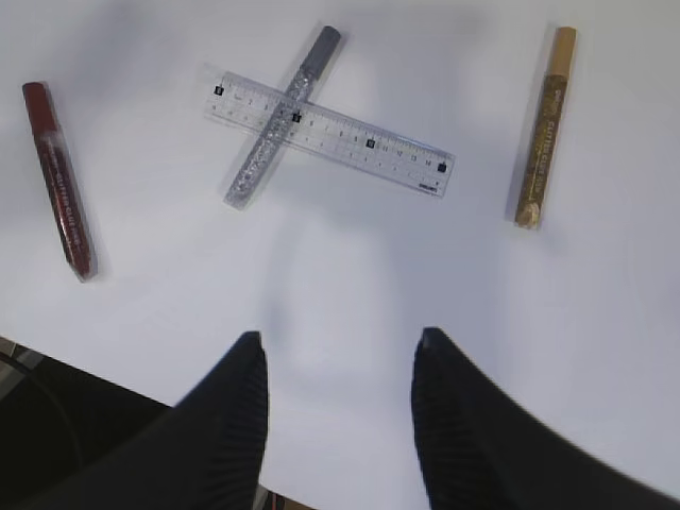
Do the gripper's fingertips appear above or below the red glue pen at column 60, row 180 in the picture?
Below.
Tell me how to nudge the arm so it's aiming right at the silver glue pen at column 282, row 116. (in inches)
1.2 in to the left, then 0.1 in up.
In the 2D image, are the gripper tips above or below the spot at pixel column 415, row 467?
Above.
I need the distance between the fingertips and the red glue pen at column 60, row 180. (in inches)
About 11.1 in.
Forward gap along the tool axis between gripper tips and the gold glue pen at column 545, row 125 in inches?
About 9.1 in.
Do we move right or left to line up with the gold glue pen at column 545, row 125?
Right.
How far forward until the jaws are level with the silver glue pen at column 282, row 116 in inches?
About 9.5 in.
